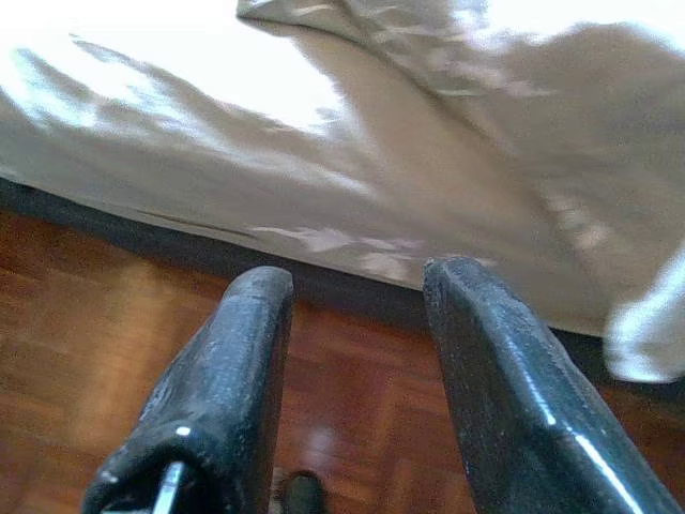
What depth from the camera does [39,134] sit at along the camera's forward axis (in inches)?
13.73

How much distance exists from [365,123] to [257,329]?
0.227 meters

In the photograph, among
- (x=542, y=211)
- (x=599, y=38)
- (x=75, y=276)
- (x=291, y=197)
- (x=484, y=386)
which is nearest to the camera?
(x=484, y=386)

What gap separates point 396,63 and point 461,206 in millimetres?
100

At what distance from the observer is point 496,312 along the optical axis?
0.229 feet

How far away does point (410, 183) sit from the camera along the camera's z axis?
10.95 inches

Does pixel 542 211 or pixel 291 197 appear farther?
pixel 291 197

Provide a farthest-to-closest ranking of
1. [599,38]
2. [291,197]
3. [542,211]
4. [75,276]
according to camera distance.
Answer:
[75,276], [291,197], [542,211], [599,38]

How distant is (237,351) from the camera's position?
0.062 m

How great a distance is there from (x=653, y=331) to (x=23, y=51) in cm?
43.2

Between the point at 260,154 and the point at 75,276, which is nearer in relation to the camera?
the point at 260,154

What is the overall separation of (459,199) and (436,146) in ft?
0.125

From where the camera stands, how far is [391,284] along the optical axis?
415 millimetres

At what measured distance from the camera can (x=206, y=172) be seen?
0.337 metres

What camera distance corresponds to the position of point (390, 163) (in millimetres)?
274

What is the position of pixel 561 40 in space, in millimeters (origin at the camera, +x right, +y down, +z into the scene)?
(92, -91, 177)

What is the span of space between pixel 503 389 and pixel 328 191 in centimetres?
26.7

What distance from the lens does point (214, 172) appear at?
1.096ft

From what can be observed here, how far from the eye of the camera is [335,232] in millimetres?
363

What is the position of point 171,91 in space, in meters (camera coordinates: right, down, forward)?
(-0.125, -0.118, 0.301)

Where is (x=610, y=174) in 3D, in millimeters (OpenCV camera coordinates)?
(132, -40, 206)

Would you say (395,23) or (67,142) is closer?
(395,23)
